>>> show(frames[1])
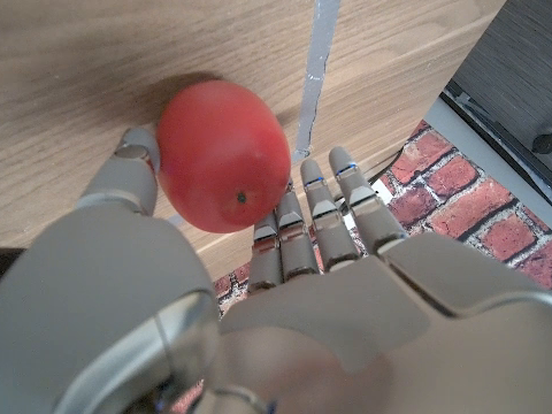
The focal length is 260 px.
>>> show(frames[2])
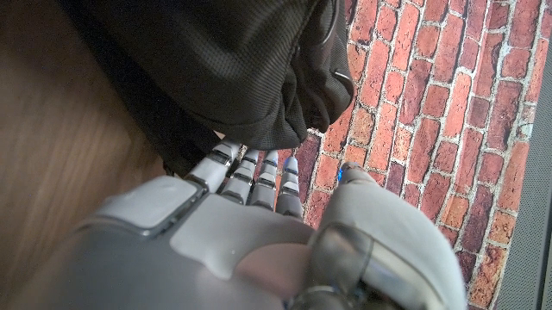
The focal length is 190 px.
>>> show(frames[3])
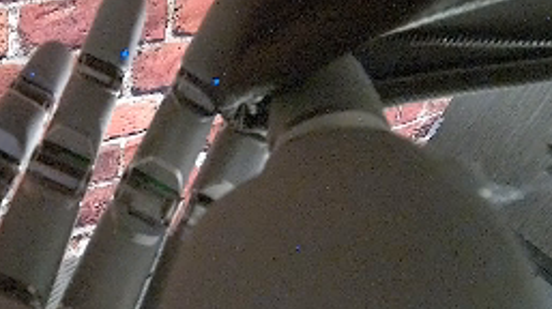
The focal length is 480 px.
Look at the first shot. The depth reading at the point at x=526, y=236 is 0.482 metres.
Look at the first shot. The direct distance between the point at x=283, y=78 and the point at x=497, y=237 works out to 0.521 metres.
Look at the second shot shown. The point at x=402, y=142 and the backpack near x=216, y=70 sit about 0.619 metres from each other.
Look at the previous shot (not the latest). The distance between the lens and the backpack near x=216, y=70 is 0.086 metres.
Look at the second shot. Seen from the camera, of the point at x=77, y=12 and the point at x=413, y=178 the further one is the point at x=413, y=178.
